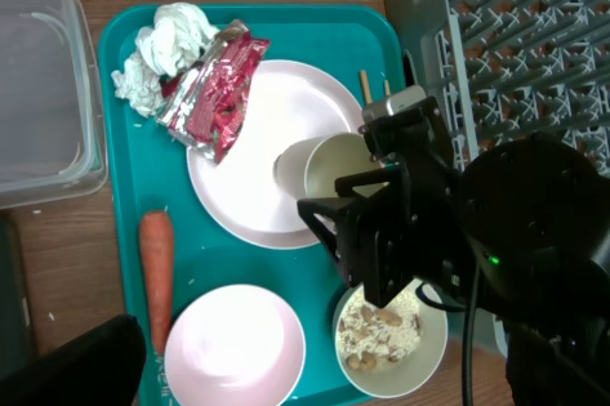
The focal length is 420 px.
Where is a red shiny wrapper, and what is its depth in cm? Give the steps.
Pixel: (201, 115)
Edges: (180, 140), (253, 39)
Apparent size = √((253 - 180)² + (140 - 39)²) = 125 px
Physical size ≈ 11.3 cm
Distance from the camera = focal length × physical size / apparent size = 420 × 11.3 / 125 = 38.0 cm
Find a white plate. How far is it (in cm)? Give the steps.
Pixel: (302, 106)
Edges: (237, 236), (302, 65)
Apparent size = √((302 - 237)² + (236 - 65)²) = 183 px
Physical size ≈ 18.1 cm
Distance from the camera = focal length × physical size / apparent size = 420 × 18.1 / 183 = 41.5 cm
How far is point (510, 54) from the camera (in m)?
0.516
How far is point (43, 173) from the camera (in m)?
0.364
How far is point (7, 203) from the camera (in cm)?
33.5
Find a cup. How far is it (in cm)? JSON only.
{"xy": [324, 157], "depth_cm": 34.3}
